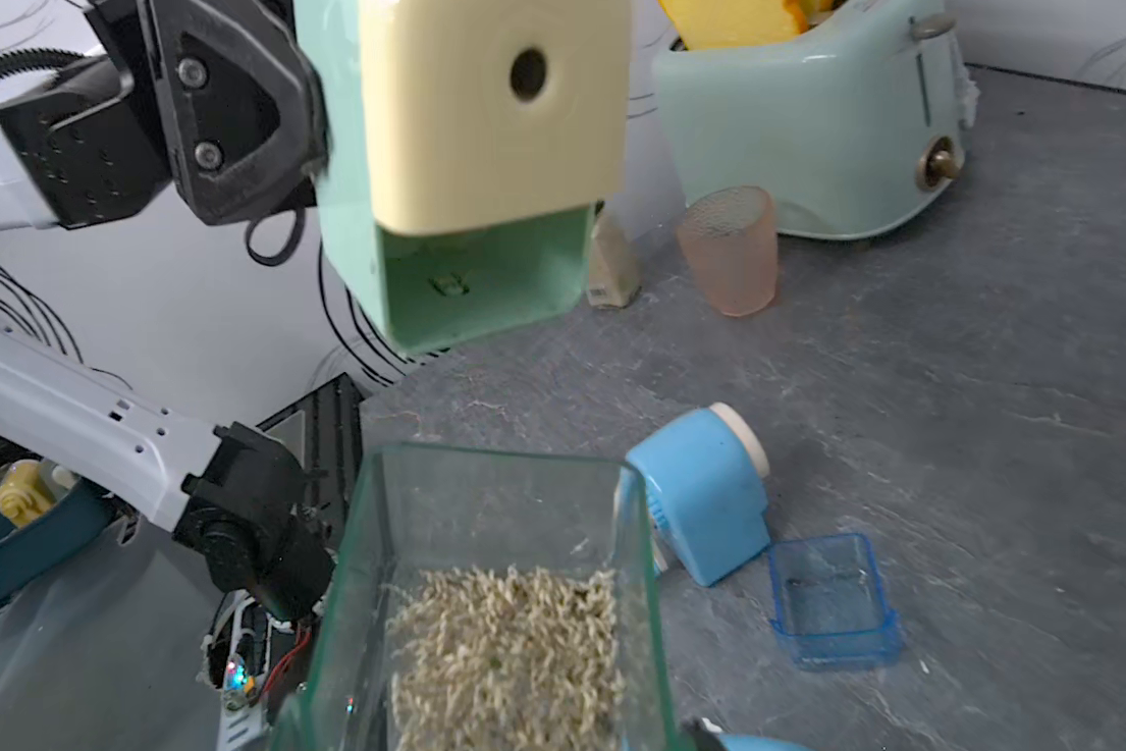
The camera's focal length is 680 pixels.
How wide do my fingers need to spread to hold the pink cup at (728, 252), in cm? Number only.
7.2
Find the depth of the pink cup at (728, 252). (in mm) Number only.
528
